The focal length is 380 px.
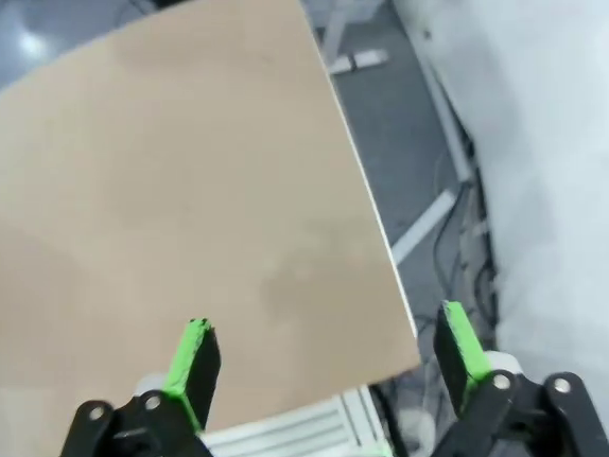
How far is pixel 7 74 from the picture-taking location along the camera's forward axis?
4.385 feet

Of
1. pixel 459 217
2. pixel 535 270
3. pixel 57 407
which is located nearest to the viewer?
pixel 57 407

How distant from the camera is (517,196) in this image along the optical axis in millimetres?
1059

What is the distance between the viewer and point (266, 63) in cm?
49.0

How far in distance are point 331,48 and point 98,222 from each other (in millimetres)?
978

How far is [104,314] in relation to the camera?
45.5cm

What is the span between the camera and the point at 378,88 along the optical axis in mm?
1304

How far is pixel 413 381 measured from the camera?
123.0 centimetres

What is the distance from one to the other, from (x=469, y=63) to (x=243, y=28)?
3.015ft

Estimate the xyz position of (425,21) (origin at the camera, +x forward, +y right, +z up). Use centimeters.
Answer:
(125.1, 45.4, 78.0)

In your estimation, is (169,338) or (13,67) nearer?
(169,338)

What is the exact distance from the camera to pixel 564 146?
82.0cm

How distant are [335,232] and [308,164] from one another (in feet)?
0.304

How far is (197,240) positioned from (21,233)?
0.280 metres

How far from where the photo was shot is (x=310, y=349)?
46.9cm

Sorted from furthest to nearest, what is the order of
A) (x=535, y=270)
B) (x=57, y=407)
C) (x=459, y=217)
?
(x=459, y=217), (x=535, y=270), (x=57, y=407)

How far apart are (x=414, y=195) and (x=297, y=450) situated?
93.6 cm

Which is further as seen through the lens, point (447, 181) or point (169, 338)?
point (447, 181)

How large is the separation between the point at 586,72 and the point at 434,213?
695 millimetres

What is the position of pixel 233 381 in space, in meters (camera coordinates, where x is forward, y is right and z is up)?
(0.461, -0.091, -0.196)

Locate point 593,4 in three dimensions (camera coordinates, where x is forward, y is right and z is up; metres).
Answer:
(0.577, 0.650, 0.507)

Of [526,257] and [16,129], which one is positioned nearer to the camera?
[16,129]

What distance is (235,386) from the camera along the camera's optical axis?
18.12 inches
